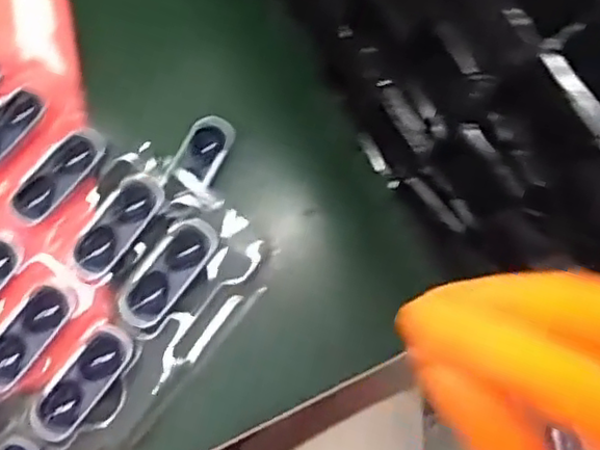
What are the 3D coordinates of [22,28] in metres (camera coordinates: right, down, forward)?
(-0.167, -0.119, 0.370)

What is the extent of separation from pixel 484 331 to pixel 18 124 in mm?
274

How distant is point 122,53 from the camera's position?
0.49 m

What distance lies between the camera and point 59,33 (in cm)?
37.4

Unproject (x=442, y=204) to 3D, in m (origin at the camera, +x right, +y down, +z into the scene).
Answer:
(0.064, -0.011, 0.324)

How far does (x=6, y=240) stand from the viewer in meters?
0.33

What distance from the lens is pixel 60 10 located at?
0.38 m

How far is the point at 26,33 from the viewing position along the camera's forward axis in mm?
370

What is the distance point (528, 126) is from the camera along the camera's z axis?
0.26m

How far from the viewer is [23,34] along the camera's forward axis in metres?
0.37

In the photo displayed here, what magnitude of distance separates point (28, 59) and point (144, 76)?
14.3 centimetres

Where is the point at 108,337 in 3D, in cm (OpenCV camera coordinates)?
(-9.9, 5.7, 32.9)

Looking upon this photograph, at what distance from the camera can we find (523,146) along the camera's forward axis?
0.866 ft

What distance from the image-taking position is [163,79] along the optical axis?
50.6cm

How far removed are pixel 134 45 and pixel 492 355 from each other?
399mm

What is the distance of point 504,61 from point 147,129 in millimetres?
329
